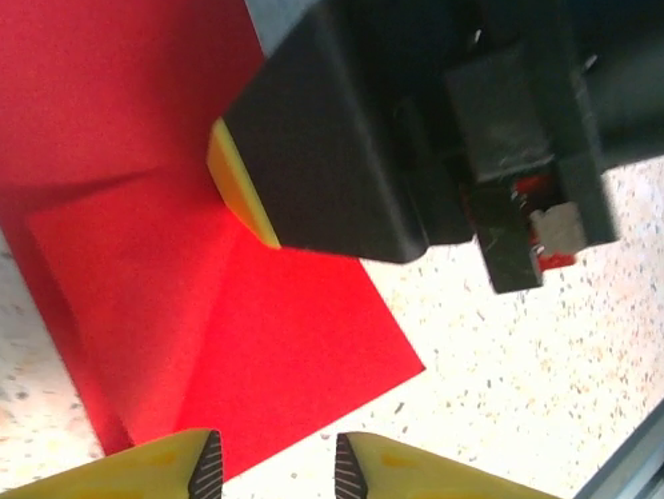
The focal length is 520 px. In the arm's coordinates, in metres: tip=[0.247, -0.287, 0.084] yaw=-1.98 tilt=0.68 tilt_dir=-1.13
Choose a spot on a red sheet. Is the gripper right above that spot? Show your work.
Red sheet: at (87, 64)
Where the gripper would land: (166, 382)
Error right in the picture ≈ -0.024 m
Error up in the picture ≈ 0.093 m
Picture right, in the arm's axes = (cos(yaw), sin(yaw)) = (cos(-1.98), sin(-1.98)) = (-0.398, -0.917)
Picture up, in the arm's axes = (-sin(yaw), cos(yaw)) = (0.917, -0.398)
Move = error right · picture right + error up · picture up = -0.024 · (-0.398, -0.917) + 0.093 · (0.917, -0.398) = (0.095, -0.015) m
New position = tip + move = (0.247, -0.287) + (0.095, -0.015) = (0.342, -0.302) m
Distance to move = √(0.095² + (-0.015)²) = 0.096 m
Lined up (within 0.02 m)? 0.096 ≥ 0.02, so no
